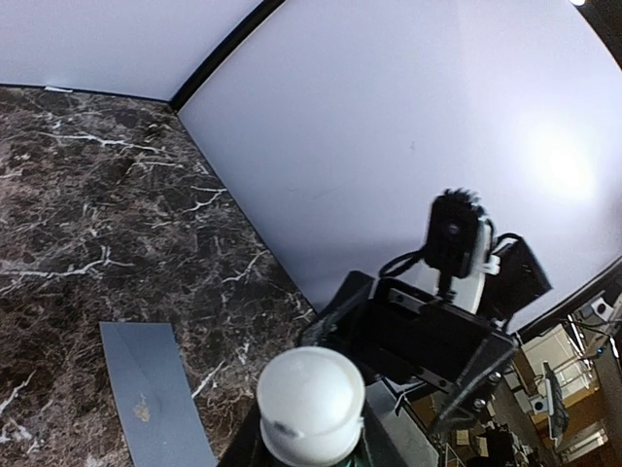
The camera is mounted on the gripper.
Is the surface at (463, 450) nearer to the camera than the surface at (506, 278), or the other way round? surface at (506, 278)
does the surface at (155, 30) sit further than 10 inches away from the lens yes
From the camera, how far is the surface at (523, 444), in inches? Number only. 108.6
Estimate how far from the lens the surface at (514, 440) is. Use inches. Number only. 101.5
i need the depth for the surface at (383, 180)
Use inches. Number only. 28.2
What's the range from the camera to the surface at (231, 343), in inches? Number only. 19.9
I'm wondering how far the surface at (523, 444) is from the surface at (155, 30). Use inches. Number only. 181.9
